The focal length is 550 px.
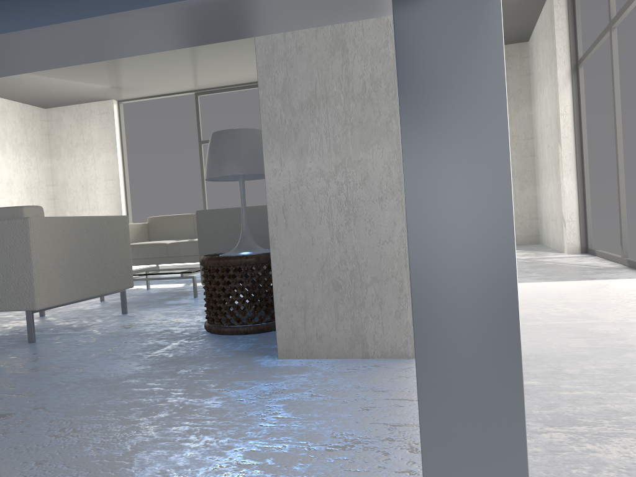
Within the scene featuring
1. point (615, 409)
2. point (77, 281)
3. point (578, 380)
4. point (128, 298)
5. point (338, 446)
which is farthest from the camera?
point (128, 298)

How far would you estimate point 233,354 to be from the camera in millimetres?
2078

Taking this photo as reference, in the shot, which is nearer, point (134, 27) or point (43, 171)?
point (134, 27)

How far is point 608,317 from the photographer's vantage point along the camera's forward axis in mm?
2272

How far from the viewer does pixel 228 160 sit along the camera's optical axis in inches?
97.4

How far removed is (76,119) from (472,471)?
8.98 meters

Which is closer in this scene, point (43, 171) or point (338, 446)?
point (338, 446)

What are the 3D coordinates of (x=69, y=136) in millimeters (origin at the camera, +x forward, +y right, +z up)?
(8449, -3806, 1567)

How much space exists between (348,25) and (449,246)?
1.49m

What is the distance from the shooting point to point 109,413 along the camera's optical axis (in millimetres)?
1496

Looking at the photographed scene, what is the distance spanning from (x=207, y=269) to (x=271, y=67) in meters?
1.02

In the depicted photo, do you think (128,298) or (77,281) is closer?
(77,281)

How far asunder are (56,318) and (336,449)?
8.89 feet

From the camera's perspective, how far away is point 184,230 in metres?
6.10

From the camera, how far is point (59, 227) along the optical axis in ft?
9.01

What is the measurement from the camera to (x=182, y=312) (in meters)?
3.23

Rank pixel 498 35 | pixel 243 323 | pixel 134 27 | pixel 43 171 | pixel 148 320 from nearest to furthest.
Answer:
pixel 498 35
pixel 134 27
pixel 243 323
pixel 148 320
pixel 43 171

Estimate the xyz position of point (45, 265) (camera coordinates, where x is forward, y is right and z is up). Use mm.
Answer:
(2636, -1303, -129)

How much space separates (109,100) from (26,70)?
8.19m

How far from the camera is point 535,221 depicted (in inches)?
271

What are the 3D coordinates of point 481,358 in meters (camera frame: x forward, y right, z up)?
(0.54, 0.16, -0.12)

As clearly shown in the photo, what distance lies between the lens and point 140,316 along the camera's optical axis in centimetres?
320

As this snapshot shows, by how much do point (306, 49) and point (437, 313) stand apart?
5.01 ft
